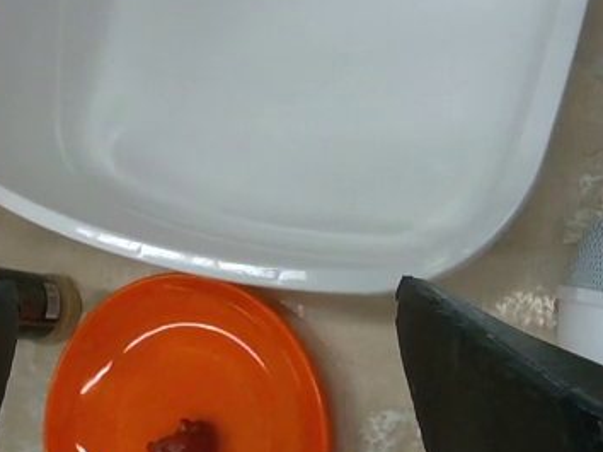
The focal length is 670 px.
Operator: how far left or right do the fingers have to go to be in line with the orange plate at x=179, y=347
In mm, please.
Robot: left by 13
